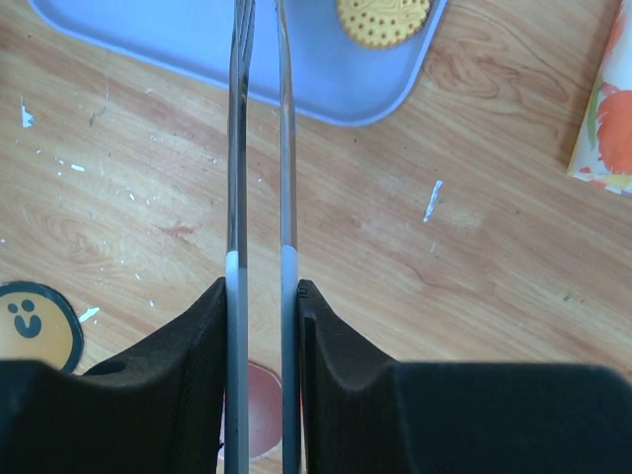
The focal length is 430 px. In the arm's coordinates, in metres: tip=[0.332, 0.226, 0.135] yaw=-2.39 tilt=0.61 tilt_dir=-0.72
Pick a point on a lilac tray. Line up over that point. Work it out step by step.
Lilac tray: at (353, 79)
Where the gripper would land: (289, 216)
Offset right in the image ≈ 0.036 m
Offset up in the image ≈ 0.080 m
Image right, in the arm's axes = (cos(yaw), sin(yaw)) = (cos(-2.39), sin(-2.39)) = (-0.731, -0.683)
Image up, in the arm's axes = (-sin(yaw), cos(yaw)) = (0.683, -0.731)
Move = offset right × image right + offset up × image up = 0.036 × (-0.731, -0.683) + 0.080 × (0.683, -0.731) = (0.028, -0.083) m
Goal = tip + move = (0.332, 0.226) + (0.028, -0.083) = (0.360, 0.143) m
Distance to move = √(0.028² + (-0.083)²) = 0.088 m
Lined up to begin with (within 0.02 m)? 0.088 ≥ 0.02, so no
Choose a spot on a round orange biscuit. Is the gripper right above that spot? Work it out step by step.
Round orange biscuit: at (381, 22)
Where the gripper would land: (289, 216)
Offset right in the image ≈ 0.049 m
Offset up in the image ≈ 0.107 m
Image right, in the arm's axes = (cos(yaw), sin(yaw)) = (cos(-2.39), sin(-2.39)) = (-0.731, -0.683)
Image up, in the arm's axes = (-sin(yaw), cos(yaw)) = (0.683, -0.731)
Move = offset right × image right + offset up × image up = 0.049 × (-0.731, -0.683) + 0.107 × (0.683, -0.731) = (0.037, -0.112) m
Goal = tip + move = (0.332, 0.226) + (0.037, -0.112) = (0.369, 0.114) m
Distance to move = √(0.037² + (-0.112)²) = 0.118 m
Lined up (within 0.02 m)? 0.118 ≥ 0.02, so no
